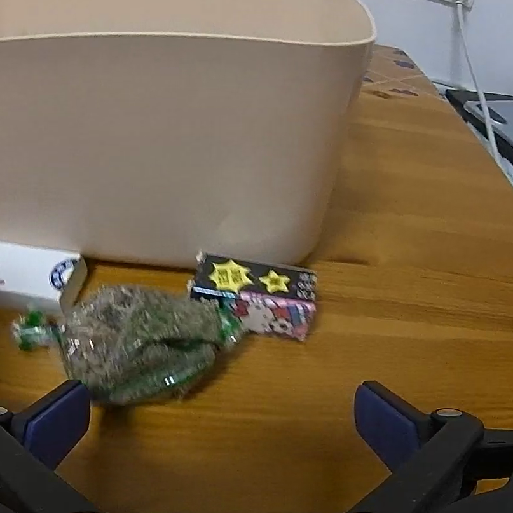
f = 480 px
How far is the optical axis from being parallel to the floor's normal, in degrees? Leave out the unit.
49

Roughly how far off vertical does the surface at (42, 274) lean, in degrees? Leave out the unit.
88

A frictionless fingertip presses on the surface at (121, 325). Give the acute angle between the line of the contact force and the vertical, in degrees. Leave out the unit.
22

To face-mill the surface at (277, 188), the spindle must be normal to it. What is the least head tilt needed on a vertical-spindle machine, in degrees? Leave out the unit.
86

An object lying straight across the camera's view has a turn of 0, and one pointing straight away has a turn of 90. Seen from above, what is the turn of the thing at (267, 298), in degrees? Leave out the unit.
8

